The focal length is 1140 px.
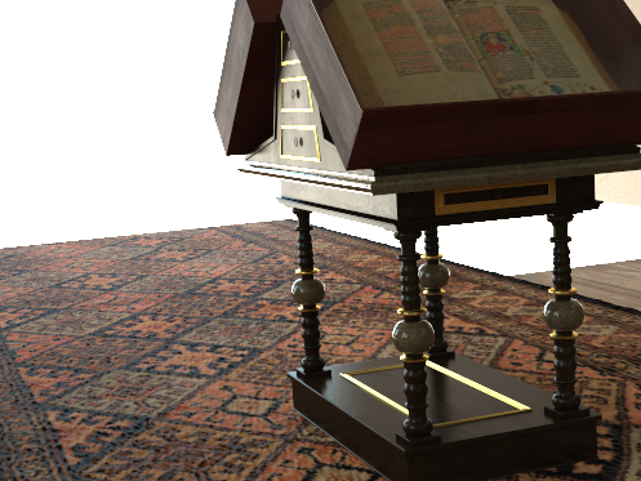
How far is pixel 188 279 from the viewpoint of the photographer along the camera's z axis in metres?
9.45

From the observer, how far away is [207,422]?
5.24 m

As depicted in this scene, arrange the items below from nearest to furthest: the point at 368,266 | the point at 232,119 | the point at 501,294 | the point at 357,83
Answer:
the point at 357,83
the point at 232,119
the point at 501,294
the point at 368,266

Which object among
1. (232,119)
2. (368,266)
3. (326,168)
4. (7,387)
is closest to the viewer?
(326,168)

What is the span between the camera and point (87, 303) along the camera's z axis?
862 cm

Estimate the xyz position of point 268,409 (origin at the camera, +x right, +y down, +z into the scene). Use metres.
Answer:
(-0.24, 0.80, 5.40)

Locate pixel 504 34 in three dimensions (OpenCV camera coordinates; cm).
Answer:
(65, -73, 404)

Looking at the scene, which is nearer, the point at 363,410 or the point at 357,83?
the point at 357,83

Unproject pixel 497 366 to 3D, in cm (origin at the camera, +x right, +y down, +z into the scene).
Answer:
(92, 65, 590)

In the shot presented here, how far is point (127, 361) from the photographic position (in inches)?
259

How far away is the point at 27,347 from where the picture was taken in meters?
7.14

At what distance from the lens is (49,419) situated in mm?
5454

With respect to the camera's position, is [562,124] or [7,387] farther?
[7,387]

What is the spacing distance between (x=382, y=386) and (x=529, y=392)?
25.6 inches

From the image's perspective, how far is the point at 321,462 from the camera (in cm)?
457

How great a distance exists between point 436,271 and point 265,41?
140 cm

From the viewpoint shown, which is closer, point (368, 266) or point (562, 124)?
point (562, 124)

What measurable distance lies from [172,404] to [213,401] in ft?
0.67

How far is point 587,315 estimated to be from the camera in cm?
705

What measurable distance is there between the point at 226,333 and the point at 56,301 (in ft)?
7.09

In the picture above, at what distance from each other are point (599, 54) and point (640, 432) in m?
1.61

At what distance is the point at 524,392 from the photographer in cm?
474

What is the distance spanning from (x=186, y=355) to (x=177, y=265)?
372 centimetres
